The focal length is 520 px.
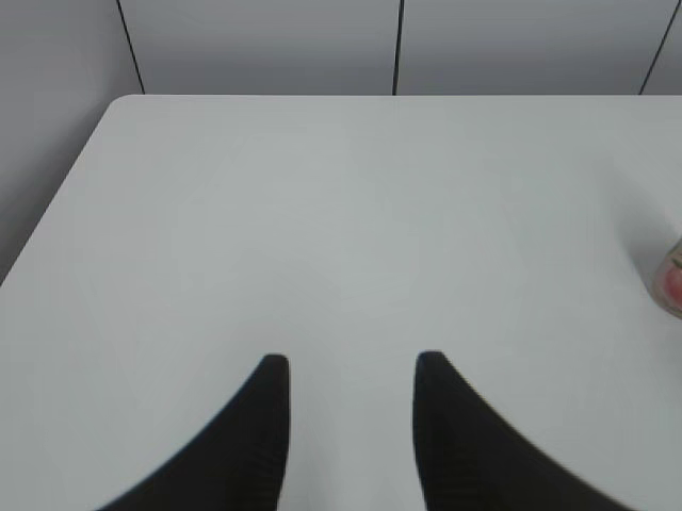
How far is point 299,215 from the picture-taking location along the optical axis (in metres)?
0.53

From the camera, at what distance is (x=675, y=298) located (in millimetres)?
435

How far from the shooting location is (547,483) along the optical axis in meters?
0.07

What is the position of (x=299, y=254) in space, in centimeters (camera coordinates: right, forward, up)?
(-3.9, 49.1, -1.6)

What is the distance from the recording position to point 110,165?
590mm

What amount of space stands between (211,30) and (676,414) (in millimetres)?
680

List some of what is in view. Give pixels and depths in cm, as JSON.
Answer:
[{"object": "bottle", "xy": [671, 281], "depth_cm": 43.6}]

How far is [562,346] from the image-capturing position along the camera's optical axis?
1.377 ft

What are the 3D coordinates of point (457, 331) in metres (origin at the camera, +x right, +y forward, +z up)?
(0.095, 0.429, -0.076)

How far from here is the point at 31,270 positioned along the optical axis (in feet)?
1.55

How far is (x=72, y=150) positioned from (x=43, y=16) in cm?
15.0

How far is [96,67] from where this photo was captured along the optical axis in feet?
2.19

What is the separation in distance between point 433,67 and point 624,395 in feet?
1.74

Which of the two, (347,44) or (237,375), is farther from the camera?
(347,44)

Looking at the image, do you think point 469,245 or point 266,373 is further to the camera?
point 469,245

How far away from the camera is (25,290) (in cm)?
45.5

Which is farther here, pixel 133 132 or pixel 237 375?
pixel 133 132

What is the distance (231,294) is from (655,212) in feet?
1.43
